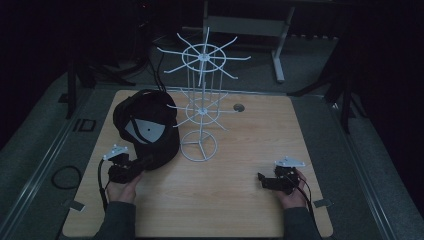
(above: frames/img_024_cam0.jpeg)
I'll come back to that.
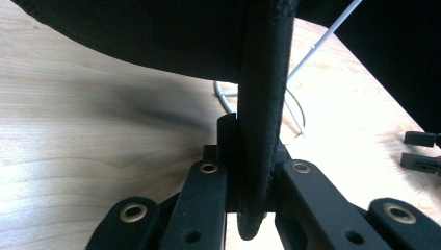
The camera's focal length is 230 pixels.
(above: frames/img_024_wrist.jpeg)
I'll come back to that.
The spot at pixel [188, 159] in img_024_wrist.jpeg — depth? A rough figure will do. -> It's 8 inches away.
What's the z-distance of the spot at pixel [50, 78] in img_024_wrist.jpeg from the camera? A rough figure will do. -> It's 7 inches away.
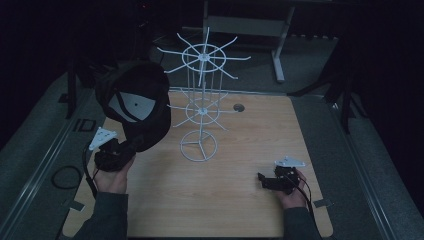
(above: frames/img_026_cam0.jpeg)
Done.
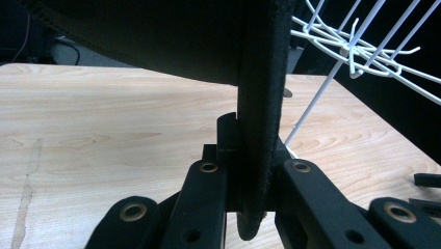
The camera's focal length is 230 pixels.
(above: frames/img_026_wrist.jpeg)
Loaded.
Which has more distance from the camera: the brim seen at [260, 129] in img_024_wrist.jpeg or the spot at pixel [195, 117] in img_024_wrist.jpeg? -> That would be the spot at pixel [195, 117] in img_024_wrist.jpeg.
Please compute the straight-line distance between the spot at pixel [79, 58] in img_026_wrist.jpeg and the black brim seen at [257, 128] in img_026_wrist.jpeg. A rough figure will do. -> Approximately 67 inches.
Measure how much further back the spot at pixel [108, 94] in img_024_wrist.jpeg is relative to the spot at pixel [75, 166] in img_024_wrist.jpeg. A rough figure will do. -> The spot at pixel [108, 94] in img_024_wrist.jpeg is 2 inches farther back.
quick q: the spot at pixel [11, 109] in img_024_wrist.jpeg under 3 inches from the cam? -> No.
